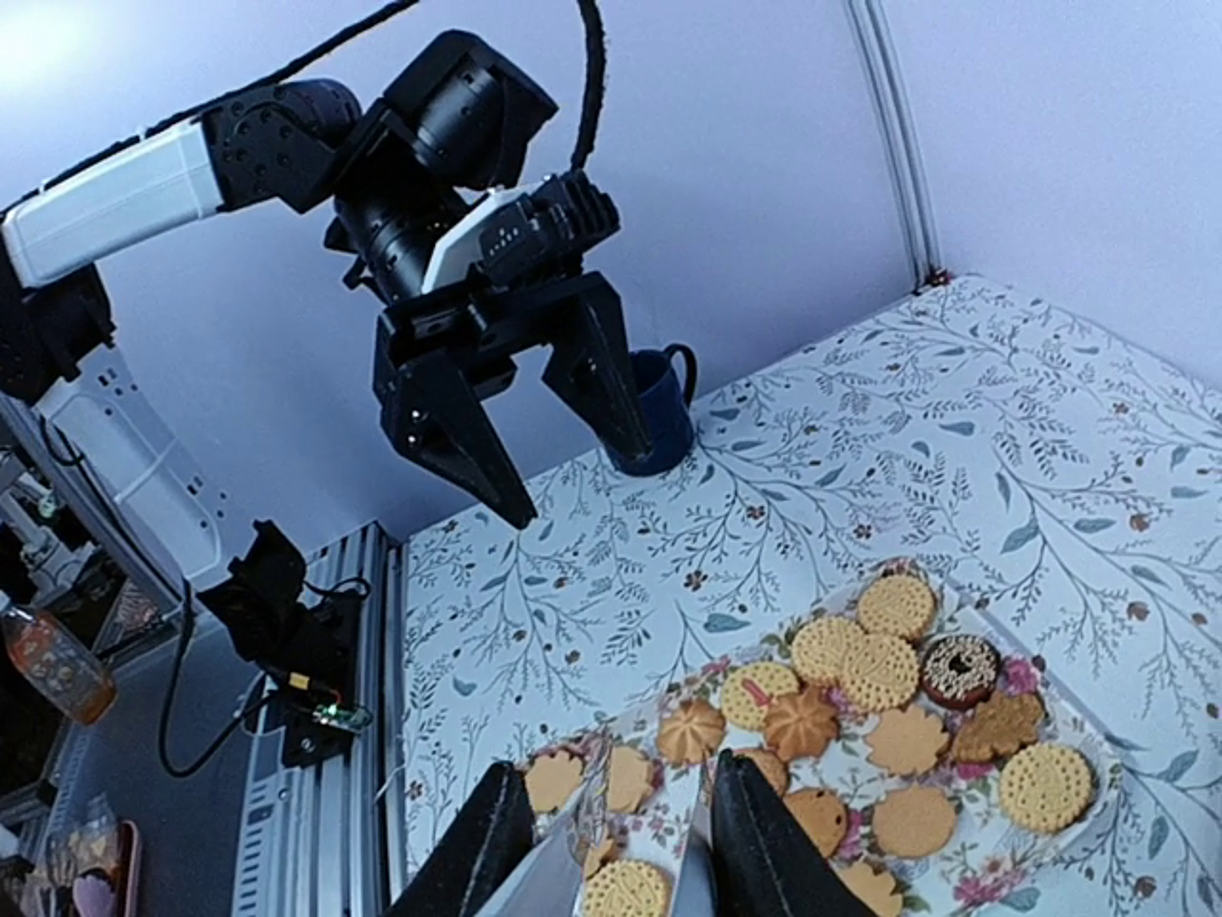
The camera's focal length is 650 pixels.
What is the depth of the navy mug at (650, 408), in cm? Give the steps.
True size ≈ 11.4 cm
Edge pixels: (648, 475), (652, 351)
Size in the image = √((652 − 648)² + (475 − 351)²) = 124 px
Distance = focal length × true size ÷ size in the image = 650 × 11.4 ÷ 124 = 59.8 cm
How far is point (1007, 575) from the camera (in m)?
0.356
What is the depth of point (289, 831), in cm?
39.2
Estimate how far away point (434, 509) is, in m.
0.730
